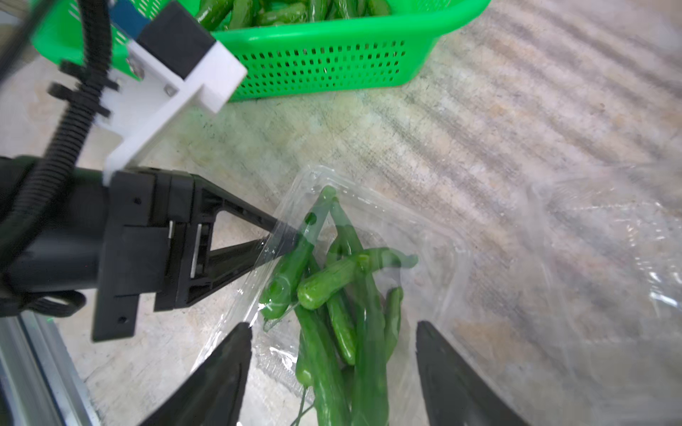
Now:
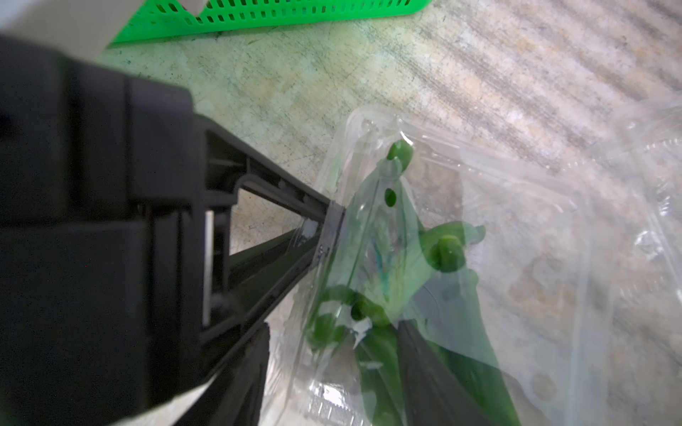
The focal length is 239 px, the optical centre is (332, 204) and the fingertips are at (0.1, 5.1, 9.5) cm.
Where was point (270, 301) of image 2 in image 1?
[231, 276]
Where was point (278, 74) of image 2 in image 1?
[293, 127]
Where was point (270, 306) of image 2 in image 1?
[231, 278]
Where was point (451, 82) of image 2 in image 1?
[425, 138]
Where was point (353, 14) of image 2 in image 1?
[353, 85]
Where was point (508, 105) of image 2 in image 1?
[473, 159]
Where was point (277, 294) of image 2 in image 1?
[237, 273]
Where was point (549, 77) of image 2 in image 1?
[517, 137]
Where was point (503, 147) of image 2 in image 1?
[463, 194]
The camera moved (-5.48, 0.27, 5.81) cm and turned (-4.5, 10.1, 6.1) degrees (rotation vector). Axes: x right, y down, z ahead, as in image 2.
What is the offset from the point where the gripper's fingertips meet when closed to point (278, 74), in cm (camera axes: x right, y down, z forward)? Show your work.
Same point in image 1: (293, 127)
Lens distortion: small
With the camera's turn undone = (293, 127) rotated by (4.5, -10.1, -6.1) degrees = (236, 109)
Disparity in x = 236 - 278 = -42 px
Pixels from centre = 236 - 332 = -96 px
Depth = (focal length × move right - pixels from centre × move ahead) / disparity = (239 × (-5.48) - (-96) × 5.81) / (-42) = (-1309.72 - (-557.76)) / (-42) = -751.96 / (-42) = 17.9 cm
Right of the camera ≈ -4.1 cm
Down from the camera ≈ -9.1 cm
From the fingertips = (right, down, depth) - fingertips = (-4.1, -9.1, 17.9) - (0.1, 5.1, 9.5) = (-4.2, -14.2, 8.4) cm
Would the fingertips close on that exact spot? no
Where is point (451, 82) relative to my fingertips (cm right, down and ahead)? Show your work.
Same point in image 1: (425, 138)
Lens distortion: small
With the camera's turn undone = (425, 138) rotated by (4.5, -10.1, -6.1) degrees = (373, 114)
Disparity in x = 373 - 451 = -78 px
Pixels from centre = 373 - 332 = 41 px
Depth = (focal length × move right - pixels from centre × move ahead) / disparity = (239 × (-5.48) - 41 × 5.81) / (-78) = (-1309.72 - 238.21) / (-78) = -1547.93 / (-78) = 19.8 cm
Right of the camera ≈ 9.9 cm
Down from the camera ≈ -9.5 cm
From the fingertips = (right, down, depth) - fingertips = (9.9, -9.5, 19.8) - (0.1, 5.1, 9.5) = (9.8, -14.6, 10.3) cm
Would the fingertips close on that exact spot? no
